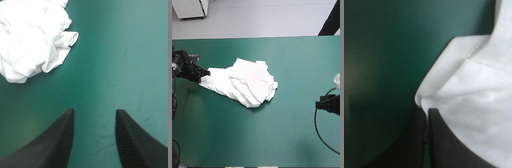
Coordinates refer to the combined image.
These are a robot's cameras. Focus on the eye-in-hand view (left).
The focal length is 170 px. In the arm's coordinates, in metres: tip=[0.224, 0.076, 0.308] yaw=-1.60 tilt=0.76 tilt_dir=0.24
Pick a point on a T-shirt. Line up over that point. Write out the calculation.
T-shirt: pixel (27, 38)
Where the gripper would land: (121, 135)
Gap right in the picture ≈ -0.194 m
Gap up in the picture ≈ 0.195 m
Picture right, in the arm's axes = (cos(yaw), sin(yaw)) = (cos(-1.60), sin(-1.60)) = (-0.029, -1.000)
Picture up, in the arm's axes = (-sin(yaw), cos(yaw)) = (1.000, -0.029)
Move = gap right × picture right + gap up × picture up = -0.194 × (-0.029, -1.000) + 0.195 × (1.000, -0.029) = (0.201, 0.188) m
Goal = tip + move = (0.224, 0.076) + (0.201, 0.188) = (0.425, 0.264) m
Distance to move = √(0.201² + 0.188²) = 0.275 m
Lined up before moving (within 0.02 m)? 0.275 ≥ 0.02, so no
